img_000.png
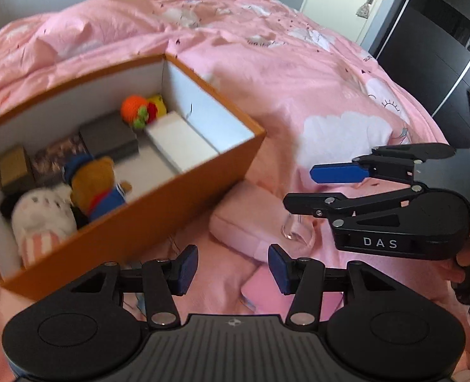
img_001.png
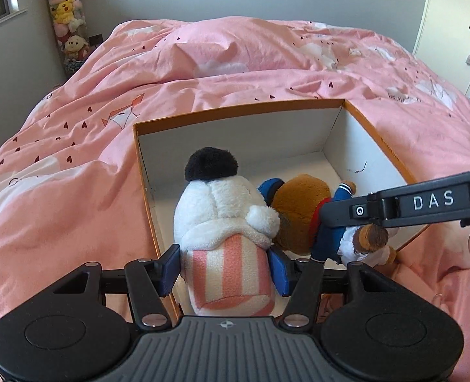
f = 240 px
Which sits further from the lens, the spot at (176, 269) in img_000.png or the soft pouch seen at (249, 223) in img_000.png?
soft pouch seen at (249, 223) in img_000.png

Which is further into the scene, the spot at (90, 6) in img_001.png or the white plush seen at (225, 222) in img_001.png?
spot at (90, 6) in img_001.png

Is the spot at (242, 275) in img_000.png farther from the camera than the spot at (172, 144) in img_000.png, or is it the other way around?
spot at (172, 144) in img_000.png

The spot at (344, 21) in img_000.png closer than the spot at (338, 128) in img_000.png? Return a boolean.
false

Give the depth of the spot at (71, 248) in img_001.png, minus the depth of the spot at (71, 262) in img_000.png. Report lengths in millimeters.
51

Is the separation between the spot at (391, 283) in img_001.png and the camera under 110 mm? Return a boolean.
true

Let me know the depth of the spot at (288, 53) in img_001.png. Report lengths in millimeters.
544

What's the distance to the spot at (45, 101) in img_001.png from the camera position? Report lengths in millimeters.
413

